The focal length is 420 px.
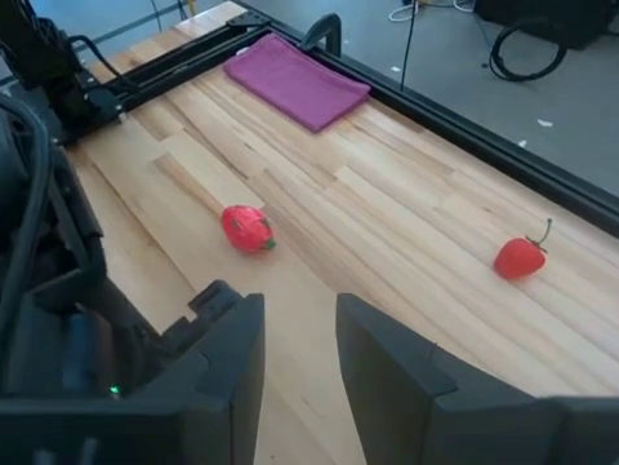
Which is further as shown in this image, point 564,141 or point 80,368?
point 564,141

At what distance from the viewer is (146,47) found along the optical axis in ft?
2.474

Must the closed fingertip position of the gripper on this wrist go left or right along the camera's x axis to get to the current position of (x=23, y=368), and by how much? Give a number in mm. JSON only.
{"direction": "left", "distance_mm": 103}

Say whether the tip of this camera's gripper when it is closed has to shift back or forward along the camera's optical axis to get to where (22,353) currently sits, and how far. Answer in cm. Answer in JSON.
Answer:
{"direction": "forward", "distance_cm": 3.4}

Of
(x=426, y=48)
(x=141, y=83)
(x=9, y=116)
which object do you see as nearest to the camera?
(x=9, y=116)

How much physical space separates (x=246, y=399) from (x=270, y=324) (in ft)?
1.214

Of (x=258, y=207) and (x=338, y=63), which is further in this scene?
(x=338, y=63)

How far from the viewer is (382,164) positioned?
0.566m

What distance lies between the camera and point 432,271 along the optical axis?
1.534ft

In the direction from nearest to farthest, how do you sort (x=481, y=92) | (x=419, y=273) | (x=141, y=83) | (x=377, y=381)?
(x=377, y=381) → (x=419, y=273) → (x=141, y=83) → (x=481, y=92)

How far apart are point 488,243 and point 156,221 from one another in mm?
393

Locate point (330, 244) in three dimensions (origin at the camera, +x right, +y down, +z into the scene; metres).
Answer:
(0.023, 0.014, 0.490)

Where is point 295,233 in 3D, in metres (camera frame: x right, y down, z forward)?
(-0.017, 0.001, 0.499)

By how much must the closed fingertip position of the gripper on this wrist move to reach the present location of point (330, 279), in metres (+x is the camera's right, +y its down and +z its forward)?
(0.023, 0.032, 0.352)

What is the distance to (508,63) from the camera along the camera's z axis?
84.10 inches

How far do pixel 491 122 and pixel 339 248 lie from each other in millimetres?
1687

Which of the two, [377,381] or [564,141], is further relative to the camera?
[564,141]

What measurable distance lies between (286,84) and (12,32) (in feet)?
1.225

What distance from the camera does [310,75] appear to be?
0.668m

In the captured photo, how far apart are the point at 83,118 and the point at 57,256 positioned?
51.3 centimetres

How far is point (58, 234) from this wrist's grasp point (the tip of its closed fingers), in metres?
0.134

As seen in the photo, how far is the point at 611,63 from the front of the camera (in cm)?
212.1

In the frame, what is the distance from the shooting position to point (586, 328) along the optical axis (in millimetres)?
430

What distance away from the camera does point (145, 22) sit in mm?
2433

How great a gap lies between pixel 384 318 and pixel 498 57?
7.544ft

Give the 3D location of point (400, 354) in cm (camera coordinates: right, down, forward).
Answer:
(1.5, 2.1, 7.3)

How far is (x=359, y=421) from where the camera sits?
0.295 feet
